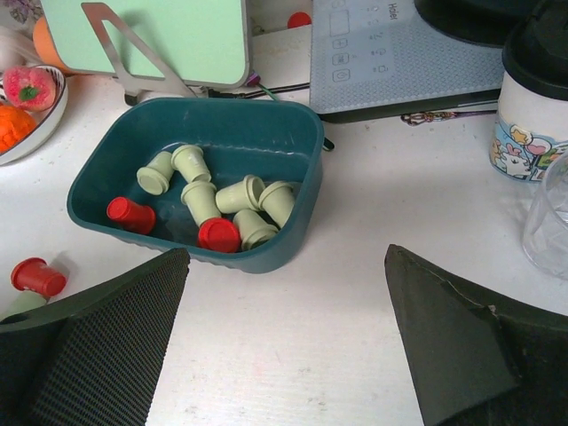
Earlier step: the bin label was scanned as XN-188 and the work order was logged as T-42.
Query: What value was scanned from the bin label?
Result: The bin label was scanned as XN-188.
Query: Please report the distance between the lens and the spot at pixel (59, 304). [inches] Number only.
Result: 3.5
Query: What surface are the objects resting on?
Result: A white tabletop
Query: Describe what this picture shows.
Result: A gripper is held over a white table with a teal bin of small pale green and red cups, and various other items sit around the edges.
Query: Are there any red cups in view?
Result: Yes, there are some small red cups in view.
